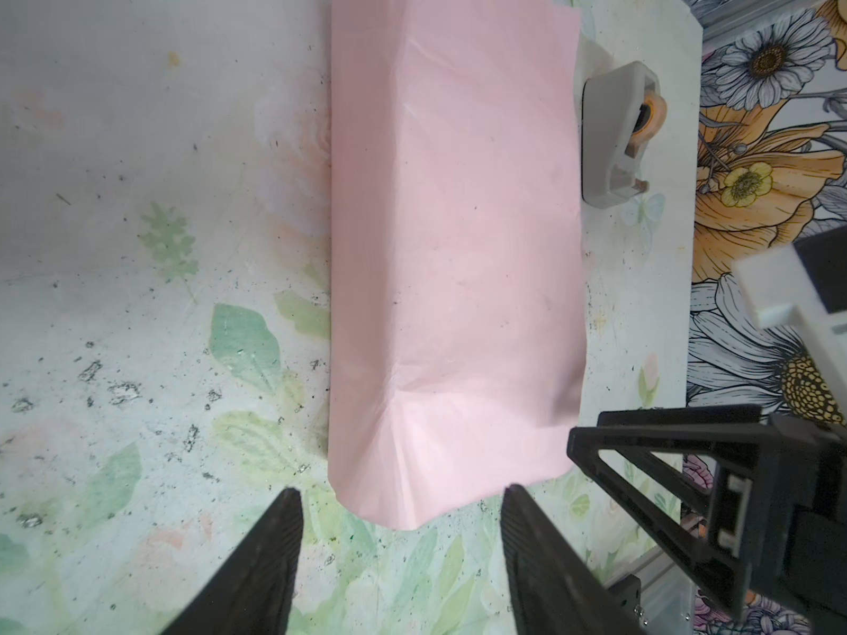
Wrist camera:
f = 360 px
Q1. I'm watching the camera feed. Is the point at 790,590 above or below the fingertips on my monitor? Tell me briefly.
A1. The point at 790,590 appears below the fingertips in the image.

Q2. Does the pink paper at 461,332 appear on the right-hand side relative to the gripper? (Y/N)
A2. Y.

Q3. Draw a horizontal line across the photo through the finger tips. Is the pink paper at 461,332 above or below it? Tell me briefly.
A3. In the photo, the pink paper at 461,332 is above the finger tips.

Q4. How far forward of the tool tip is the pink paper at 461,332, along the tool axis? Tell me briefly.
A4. About 86mm, forward only.

